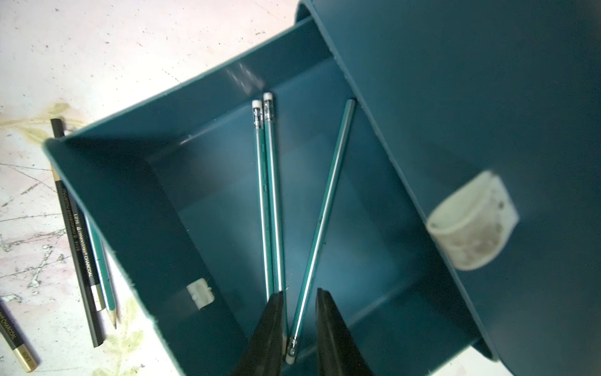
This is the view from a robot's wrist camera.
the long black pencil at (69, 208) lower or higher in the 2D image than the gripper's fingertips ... higher
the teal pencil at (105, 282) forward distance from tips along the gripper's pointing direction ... 8 centimetres
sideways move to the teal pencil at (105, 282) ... left: 19 centimetres
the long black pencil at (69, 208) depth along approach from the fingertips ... 11 centimetres
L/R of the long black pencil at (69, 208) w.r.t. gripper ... left
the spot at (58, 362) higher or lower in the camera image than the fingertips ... lower
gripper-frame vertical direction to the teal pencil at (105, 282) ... down
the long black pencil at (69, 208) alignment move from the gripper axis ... left: 22 centimetres, then down: 2 centimetres
